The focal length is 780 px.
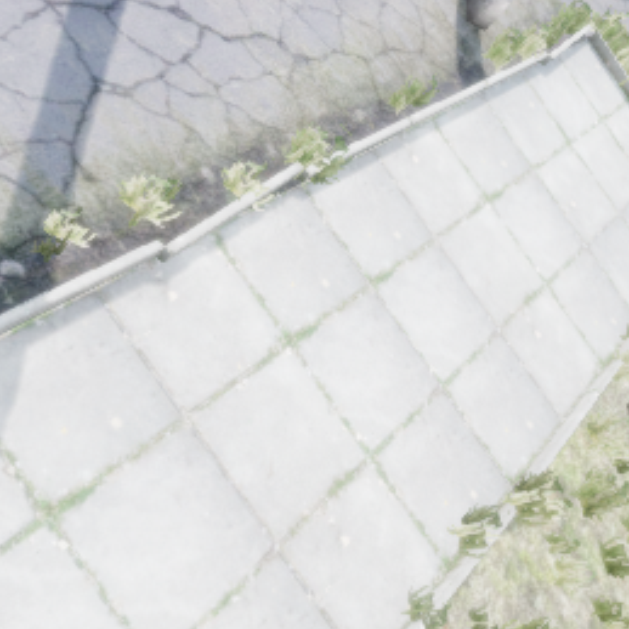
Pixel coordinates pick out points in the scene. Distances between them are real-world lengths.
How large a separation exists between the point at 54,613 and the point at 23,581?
23 cm

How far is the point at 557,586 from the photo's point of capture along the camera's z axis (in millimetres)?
6112

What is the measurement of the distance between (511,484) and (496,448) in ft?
1.01

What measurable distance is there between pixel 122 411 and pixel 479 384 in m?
3.07

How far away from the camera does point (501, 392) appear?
21.7 ft

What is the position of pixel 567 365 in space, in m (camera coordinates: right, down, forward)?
(2.41, 0.47, 7.23)

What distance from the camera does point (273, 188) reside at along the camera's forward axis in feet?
19.3

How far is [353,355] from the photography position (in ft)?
19.3

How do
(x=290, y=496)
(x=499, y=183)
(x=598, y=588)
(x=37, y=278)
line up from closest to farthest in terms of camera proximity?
(x=37, y=278) → (x=290, y=496) → (x=598, y=588) → (x=499, y=183)

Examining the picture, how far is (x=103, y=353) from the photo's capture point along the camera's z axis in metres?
4.85

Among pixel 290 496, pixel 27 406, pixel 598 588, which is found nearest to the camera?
pixel 27 406

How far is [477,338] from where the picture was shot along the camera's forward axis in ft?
22.0

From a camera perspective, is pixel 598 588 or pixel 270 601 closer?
pixel 270 601

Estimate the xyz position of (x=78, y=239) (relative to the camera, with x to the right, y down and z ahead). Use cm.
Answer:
(-145, -48, 496)

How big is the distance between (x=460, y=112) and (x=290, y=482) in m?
4.46

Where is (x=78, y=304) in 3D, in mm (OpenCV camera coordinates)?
(-1425, -69, 4879)

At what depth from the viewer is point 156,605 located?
446 cm

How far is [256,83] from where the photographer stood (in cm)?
642

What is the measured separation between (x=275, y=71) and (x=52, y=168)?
2300 millimetres

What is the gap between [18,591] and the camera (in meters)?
4.13

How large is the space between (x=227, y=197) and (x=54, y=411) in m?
2.06

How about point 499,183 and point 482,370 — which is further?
point 499,183

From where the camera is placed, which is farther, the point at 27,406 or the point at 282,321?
the point at 282,321
